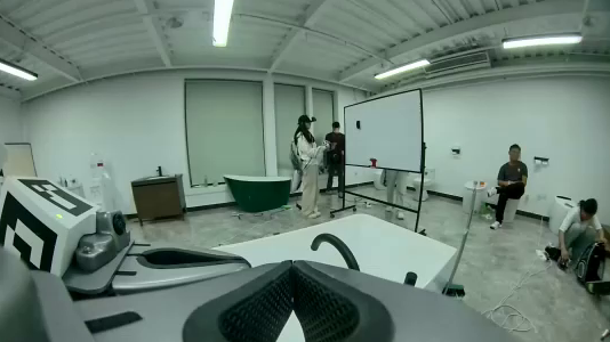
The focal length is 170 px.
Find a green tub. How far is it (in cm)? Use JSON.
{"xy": [258, 188], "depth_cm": 347.4}
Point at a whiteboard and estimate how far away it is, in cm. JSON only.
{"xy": [383, 132], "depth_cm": 240.5}
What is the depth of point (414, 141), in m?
1.981
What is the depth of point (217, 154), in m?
4.205
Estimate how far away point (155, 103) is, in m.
3.460
